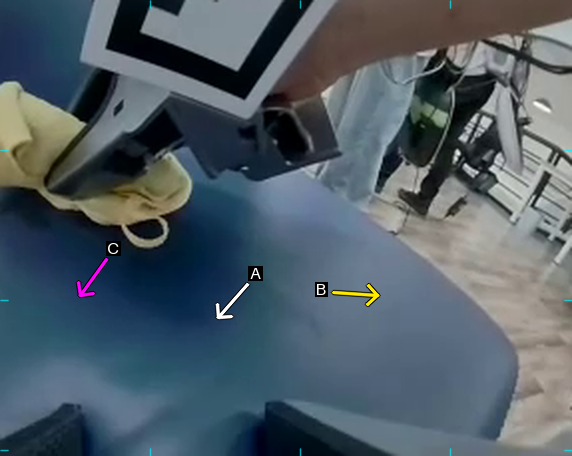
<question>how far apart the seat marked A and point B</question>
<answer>8.9cm</answer>
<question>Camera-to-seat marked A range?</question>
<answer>14.5cm</answer>
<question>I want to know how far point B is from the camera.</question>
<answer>17.1cm</answer>
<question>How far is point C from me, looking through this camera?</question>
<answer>12.1cm</answer>
